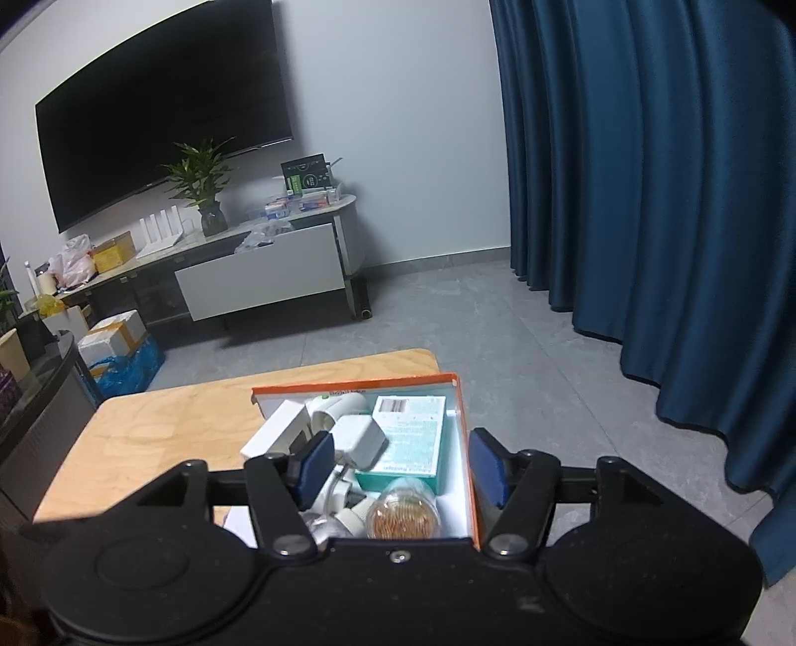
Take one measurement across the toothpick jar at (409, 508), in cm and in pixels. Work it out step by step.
Real span ≈ 4.4 cm
Edge pixels: (371, 508), (437, 508)
Span in pixels = 437 - 371 = 66 px
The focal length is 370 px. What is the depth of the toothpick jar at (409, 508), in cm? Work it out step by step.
Depth = focal length · real span / span in pixels = 370 · 4.4 / 66 = 24.7 cm
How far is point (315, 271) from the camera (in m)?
1.189
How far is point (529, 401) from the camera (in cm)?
92.2
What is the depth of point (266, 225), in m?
1.165
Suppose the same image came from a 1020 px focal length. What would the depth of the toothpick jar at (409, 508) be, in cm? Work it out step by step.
Depth = focal length · real span / span in pixels = 1020 · 4.4 / 66 = 68.0 cm
